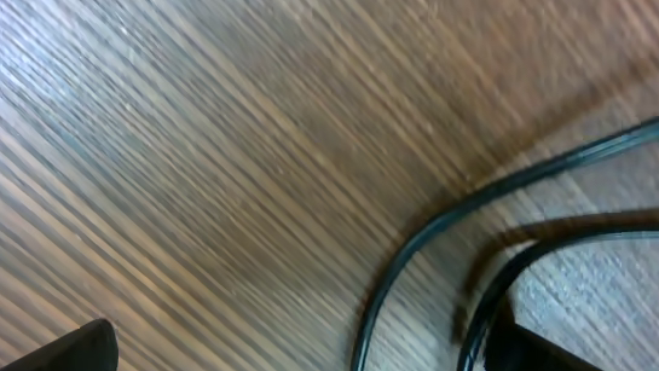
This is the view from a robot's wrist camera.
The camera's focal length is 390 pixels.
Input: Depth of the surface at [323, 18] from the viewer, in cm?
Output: 7.6
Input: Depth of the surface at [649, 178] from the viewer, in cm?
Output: 8.2
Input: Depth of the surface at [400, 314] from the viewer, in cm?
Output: 9.8
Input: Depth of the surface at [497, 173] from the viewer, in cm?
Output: 8.4
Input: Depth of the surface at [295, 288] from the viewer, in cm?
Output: 9.8
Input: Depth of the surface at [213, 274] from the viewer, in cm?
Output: 9.8
